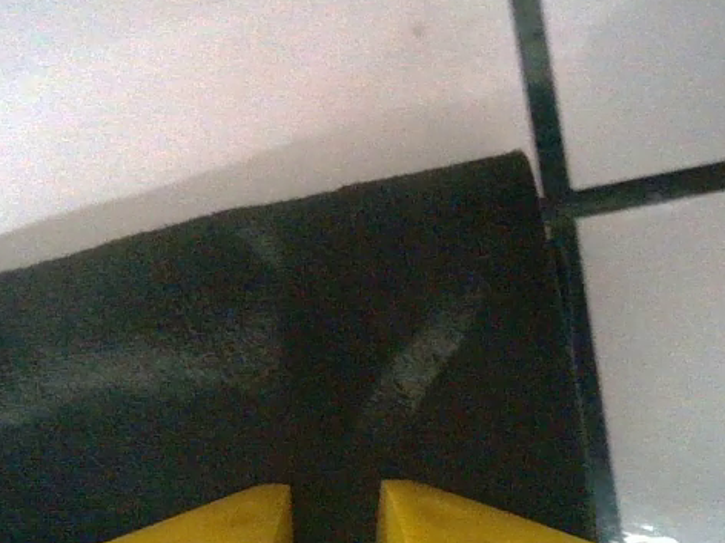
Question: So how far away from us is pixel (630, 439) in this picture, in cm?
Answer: 9.0

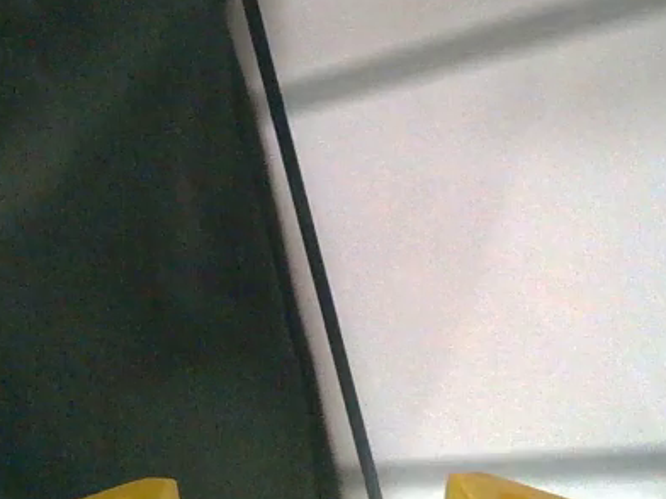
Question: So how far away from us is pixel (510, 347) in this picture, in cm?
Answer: 15.9

